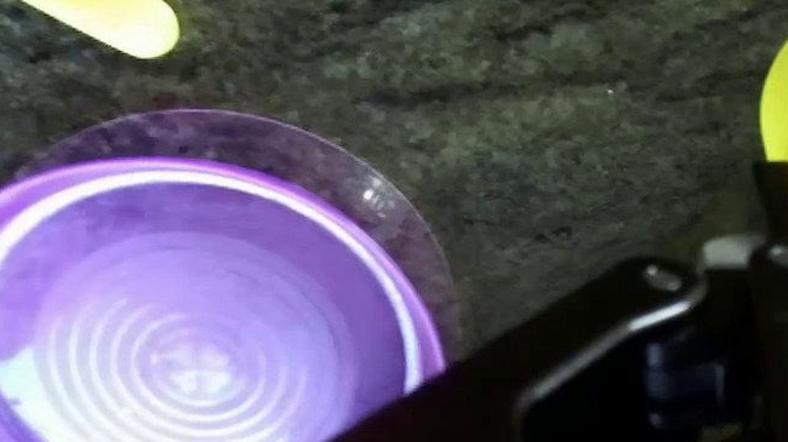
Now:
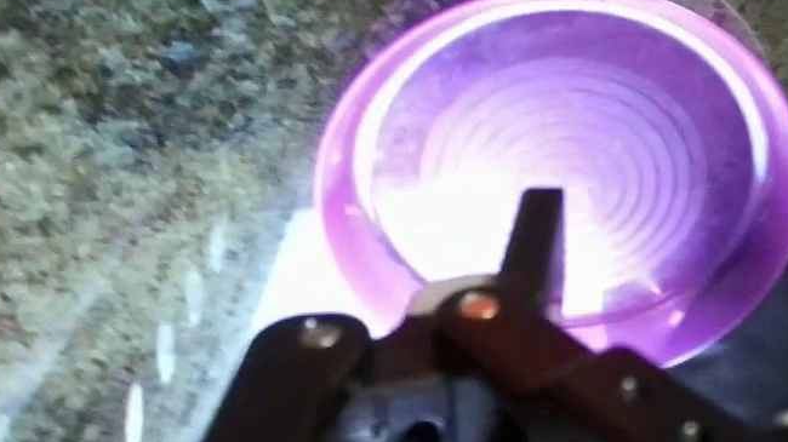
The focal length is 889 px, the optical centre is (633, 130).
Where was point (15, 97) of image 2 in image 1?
out of view
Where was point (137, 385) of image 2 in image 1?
out of view
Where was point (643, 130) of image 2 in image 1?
[299, 330]
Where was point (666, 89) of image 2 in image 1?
[332, 295]
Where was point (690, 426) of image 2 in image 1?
on the gripper
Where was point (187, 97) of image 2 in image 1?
out of view
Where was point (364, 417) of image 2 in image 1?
on the gripper
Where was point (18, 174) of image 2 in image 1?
out of view
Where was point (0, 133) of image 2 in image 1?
out of view
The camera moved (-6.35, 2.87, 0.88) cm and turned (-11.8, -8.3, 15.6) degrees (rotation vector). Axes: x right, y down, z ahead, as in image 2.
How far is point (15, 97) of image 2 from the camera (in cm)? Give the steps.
Same point in image 1: out of view, so can't triangulate
Estimated depth ≈ 31.6 cm
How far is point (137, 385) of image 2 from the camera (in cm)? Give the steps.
Same point in image 1: out of view, so can't triangulate
Estimated depth ≈ 39.3 cm
